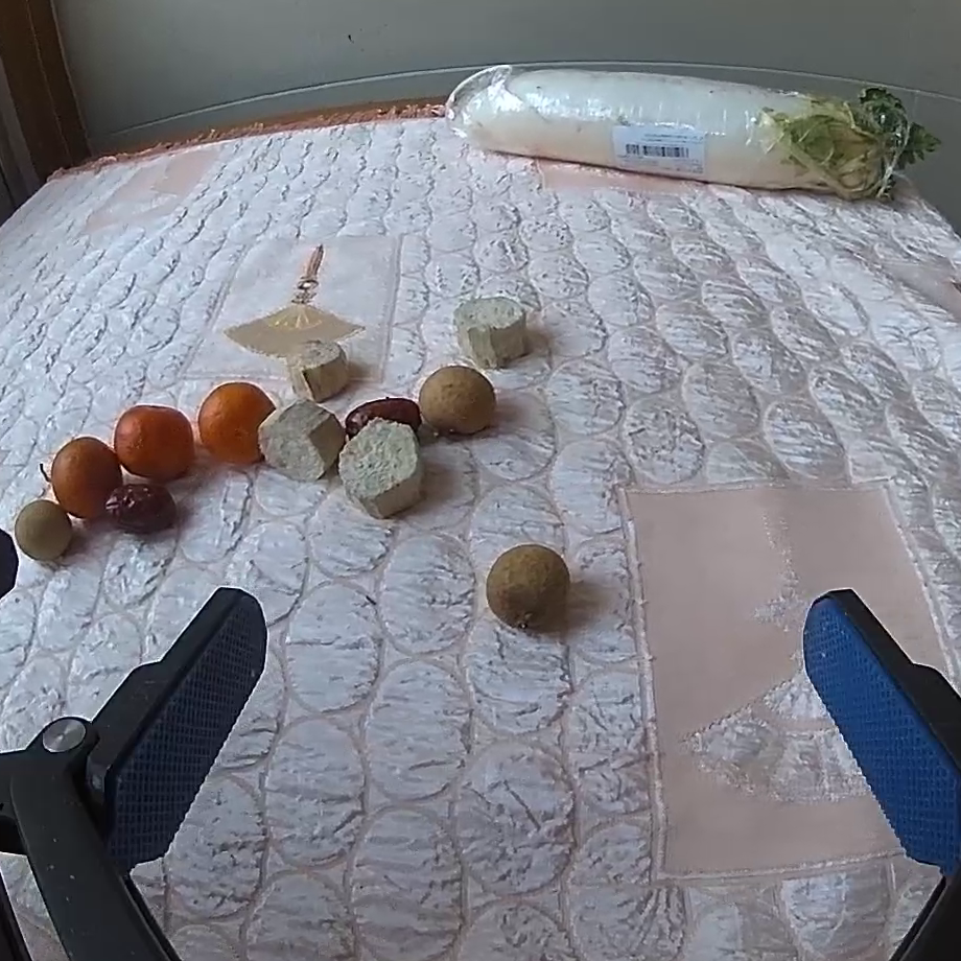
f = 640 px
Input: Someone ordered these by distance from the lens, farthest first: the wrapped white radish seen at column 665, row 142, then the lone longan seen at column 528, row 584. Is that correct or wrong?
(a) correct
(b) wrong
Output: a
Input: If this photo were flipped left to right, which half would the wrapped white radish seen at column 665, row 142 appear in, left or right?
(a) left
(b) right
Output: a
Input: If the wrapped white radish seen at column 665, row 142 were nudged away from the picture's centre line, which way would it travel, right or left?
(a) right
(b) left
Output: a
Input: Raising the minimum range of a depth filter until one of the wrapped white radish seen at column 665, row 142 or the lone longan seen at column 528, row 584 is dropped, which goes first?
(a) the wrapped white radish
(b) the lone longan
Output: b
